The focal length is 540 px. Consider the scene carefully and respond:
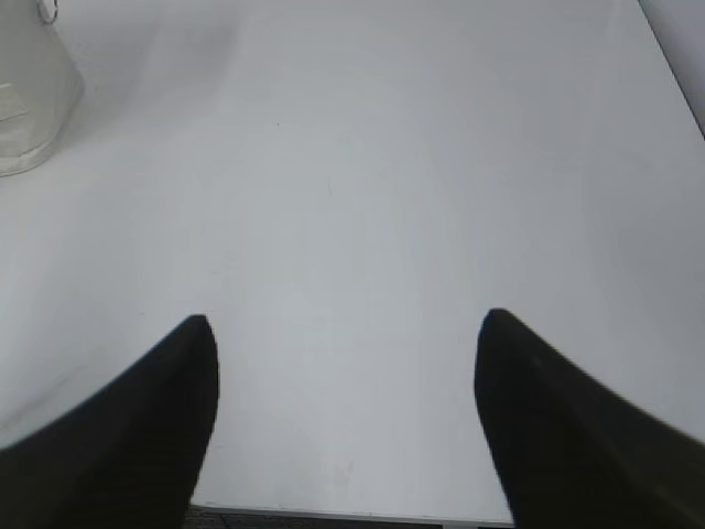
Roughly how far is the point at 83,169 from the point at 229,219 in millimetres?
131

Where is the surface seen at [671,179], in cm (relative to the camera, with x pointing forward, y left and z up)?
(41.2, -23.9, 4.9)

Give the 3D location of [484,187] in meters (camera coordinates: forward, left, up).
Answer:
(0.410, -0.098, 0.043)

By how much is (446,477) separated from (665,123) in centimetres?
33.9

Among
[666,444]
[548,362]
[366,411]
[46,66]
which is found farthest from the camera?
[46,66]

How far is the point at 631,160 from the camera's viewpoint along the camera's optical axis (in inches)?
16.68

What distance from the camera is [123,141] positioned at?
44.2 cm

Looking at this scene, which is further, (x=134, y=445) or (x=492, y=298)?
(x=492, y=298)

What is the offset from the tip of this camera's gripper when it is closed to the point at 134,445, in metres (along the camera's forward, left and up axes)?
(-0.042, 0.031, -0.004)

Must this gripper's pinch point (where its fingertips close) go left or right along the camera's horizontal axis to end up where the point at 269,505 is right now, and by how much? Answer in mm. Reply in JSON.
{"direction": "left", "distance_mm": 44}

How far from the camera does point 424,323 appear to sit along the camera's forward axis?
1.138 ft

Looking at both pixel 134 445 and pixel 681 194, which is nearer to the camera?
pixel 134 445

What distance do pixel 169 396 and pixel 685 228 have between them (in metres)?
0.399

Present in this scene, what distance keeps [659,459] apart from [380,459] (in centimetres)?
25.2

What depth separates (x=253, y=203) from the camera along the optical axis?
404 millimetres

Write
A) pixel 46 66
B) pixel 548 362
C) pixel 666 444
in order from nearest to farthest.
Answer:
pixel 666 444 < pixel 548 362 < pixel 46 66

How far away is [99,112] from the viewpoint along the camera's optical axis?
1.513 feet

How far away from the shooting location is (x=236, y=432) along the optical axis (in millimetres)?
310

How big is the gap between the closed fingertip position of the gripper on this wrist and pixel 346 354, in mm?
219

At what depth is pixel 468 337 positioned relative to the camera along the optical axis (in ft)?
1.118

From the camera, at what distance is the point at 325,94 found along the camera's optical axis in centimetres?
47.2

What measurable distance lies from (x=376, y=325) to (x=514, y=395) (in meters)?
0.249

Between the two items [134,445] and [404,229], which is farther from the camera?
[404,229]

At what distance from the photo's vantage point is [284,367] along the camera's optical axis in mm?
331

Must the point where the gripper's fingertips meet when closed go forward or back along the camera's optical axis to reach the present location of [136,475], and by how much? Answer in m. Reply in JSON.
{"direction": "back", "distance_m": 0.042}

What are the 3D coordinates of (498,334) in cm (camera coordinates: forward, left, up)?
(10.6, -2.8, -1.8)

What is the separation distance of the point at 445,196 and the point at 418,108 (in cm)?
9.8
